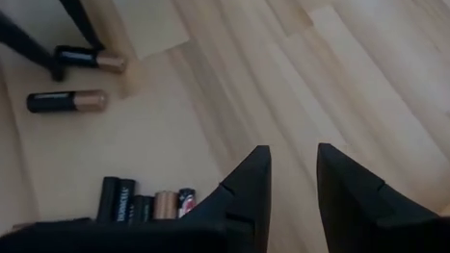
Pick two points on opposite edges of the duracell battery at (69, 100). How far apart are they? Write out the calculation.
Actual span ≈ 5.3 cm
Endpoints: (26, 102), (107, 100)
Span in pixels = √((107 − 26)² + (102 − 100)²) = 81 px
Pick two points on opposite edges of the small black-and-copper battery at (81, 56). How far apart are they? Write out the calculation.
Actual span ≈ 5.0 cm
Endpoints: (55, 52), (126, 63)
Span in pixels = √((126 − 55)² + (63 − 52)²) = 72 px
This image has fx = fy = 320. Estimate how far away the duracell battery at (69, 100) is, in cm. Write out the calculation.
Distance from the camera = focal length × actual span ÷ span in pixels = 320 × 5.3 ÷ 81 = 20.9 cm
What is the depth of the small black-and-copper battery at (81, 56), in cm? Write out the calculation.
Distance from the camera = focal length × actual span ÷ span in pixels = 320 × 5.0 ÷ 72 = 22.2 cm
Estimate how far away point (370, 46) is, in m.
0.251
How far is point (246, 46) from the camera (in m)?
0.246
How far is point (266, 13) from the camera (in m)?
0.259
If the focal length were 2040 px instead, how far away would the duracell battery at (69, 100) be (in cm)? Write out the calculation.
Distance from the camera = focal length × actual span ÷ span in pixels = 2040 × 5.3 ÷ 81 = 133.5 cm
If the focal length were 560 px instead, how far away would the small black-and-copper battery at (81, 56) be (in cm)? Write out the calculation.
Distance from the camera = focal length × actual span ÷ span in pixels = 560 × 5.0 ÷ 72 = 38.9 cm
